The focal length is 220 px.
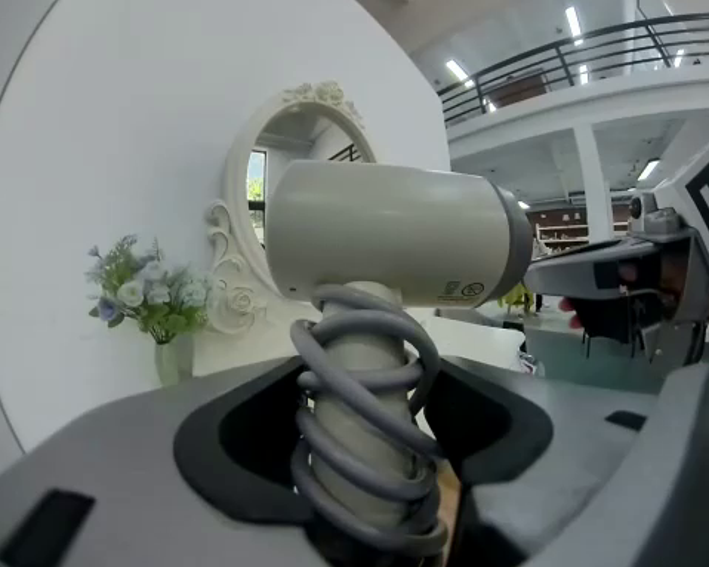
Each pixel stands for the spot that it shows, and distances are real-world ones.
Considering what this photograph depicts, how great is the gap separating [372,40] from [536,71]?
294.4 cm

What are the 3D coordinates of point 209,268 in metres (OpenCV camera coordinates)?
(-0.325, -0.025, 0.457)

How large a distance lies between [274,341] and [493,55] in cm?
577.2

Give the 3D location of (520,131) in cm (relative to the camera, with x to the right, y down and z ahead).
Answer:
(196.7, -174.3, 186.8)

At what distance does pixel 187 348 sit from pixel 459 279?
21.23 inches

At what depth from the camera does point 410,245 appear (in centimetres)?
7.9

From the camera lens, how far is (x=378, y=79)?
0.706m

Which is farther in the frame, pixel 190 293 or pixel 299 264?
pixel 190 293

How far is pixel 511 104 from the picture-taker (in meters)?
1.972

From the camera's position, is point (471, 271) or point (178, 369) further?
point (178, 369)

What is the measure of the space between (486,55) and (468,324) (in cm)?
537.5

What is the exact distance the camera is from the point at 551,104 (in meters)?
1.461

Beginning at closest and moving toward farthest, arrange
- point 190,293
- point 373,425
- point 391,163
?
1. point 373,425
2. point 190,293
3. point 391,163

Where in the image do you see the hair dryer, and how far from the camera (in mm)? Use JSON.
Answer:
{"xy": [390, 234], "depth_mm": 78}

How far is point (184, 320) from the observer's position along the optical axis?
37.2 centimetres

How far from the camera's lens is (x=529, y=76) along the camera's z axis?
5.500 ft

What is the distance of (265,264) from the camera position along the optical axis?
0.519 m

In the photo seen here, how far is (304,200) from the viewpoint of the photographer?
7.6 centimetres
